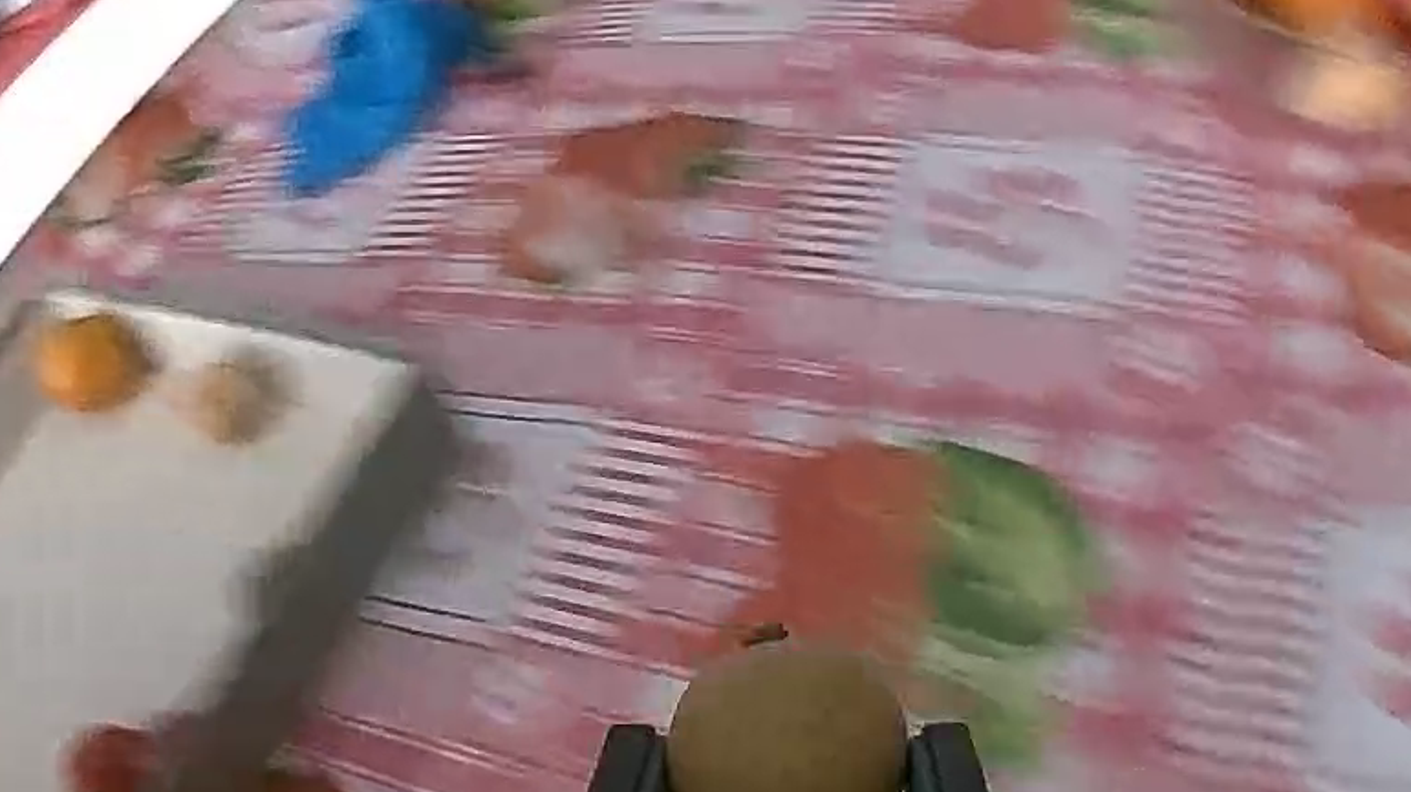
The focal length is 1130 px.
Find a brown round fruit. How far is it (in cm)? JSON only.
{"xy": [782, 739], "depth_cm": 11.0}
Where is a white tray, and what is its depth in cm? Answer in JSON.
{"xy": [70, 567], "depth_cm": 30.6}
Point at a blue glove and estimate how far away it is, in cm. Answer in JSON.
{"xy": [396, 55], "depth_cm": 40.7}
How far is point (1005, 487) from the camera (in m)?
0.26
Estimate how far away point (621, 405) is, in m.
0.30
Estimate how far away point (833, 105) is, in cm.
35.8
